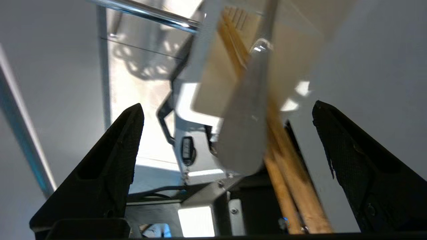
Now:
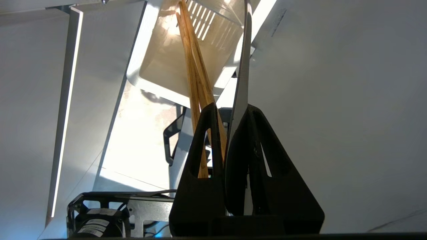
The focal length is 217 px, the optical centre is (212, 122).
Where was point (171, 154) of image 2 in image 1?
[172, 135]
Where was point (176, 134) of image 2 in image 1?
[171, 115]
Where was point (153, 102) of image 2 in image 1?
[145, 81]
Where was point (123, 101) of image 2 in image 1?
[113, 86]
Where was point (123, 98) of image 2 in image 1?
[111, 82]
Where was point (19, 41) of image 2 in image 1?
out of view
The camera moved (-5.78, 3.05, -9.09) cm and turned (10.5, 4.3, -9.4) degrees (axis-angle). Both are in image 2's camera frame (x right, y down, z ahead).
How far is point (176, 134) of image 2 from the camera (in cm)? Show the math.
Same point in image 1: (171, 115)
Lens distortion: small
Corrected for the turn = (171, 115) rotated by (-10.5, -4.3, 9.4) degrees = (152, 147)
Parallax in x = 152 - 176 = -24 px
Pixels from centre = 152 - 212 = -60 px
Depth = (focal length × move right - pixels from centre × move ahead) / parallax = (217 × (-5.78) - (-60) × (-9.09)) / (-24) = (-1254.26 - 545.4) / (-24) = -1799.66 / (-24) = 75.0 cm
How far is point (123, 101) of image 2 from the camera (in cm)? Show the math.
Same point in image 1: (113, 86)
Lens distortion: small
Corrected for the turn = (113, 86) rotated by (-10.5, -4.3, 9.4) degrees = (99, 108)
Parallax in x = 99 - 123 = -24 px
Pixels from centre = 99 - 212 = -113 px
Depth = (focal length × move right - pixels from centre × move ahead) / parallax = (217 × (-5.78) - (-113) × (-9.09)) / (-24) = (-1254.26 - 1027.17) / (-24) = -2281.43 / (-24) = 95.1 cm
